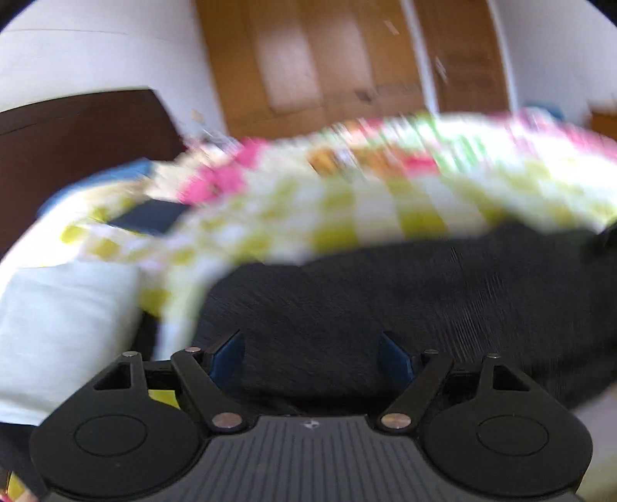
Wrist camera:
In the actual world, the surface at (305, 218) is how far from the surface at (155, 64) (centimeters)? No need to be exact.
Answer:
167 cm.
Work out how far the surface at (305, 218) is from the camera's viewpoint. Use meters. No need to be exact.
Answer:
0.40 m.
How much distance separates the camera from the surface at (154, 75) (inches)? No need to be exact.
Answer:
48 in.
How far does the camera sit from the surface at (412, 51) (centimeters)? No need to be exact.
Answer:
166 cm.
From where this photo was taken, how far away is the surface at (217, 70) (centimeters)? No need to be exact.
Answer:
186 cm.
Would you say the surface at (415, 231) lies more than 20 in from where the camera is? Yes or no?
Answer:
No.
